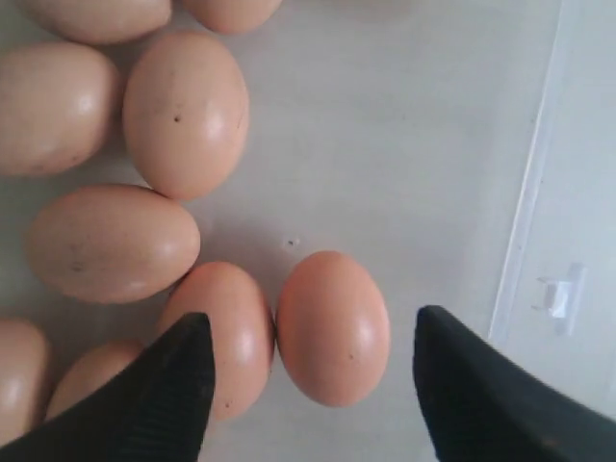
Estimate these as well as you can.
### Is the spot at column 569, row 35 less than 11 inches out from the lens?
Yes

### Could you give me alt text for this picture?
Several brownish-pink eggs lie on a pale surface, with the dark tips of a gripper reaching in from below.

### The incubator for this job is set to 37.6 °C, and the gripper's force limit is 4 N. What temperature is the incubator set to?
The incubator is set to 37.6 °C.

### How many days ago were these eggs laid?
The photo can't show how old the eggs are, so I can't tell.

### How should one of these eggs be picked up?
Gently, with a light, even grip.

